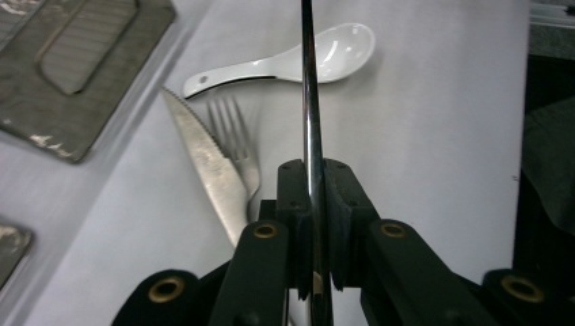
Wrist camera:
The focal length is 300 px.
<question>How far apart are the spot at pixel [37, 152] and the spot at pixel [251, 151] in real space, point to point, in centimeters? Leave out the unit.</question>
<answer>15.6</answer>
<question>How far apart are the spot at pixel [214, 148] and the spot at pixel [570, 228] in real space, point to point, in centimeters? Leave out the unit.</question>
<answer>24.1</answer>
<question>How far apart are the spot at pixel [2, 121] and the spot at pixel [502, 160] in real space, point to point, in centimeters? Leave out the unit.</question>
<answer>27.1</answer>
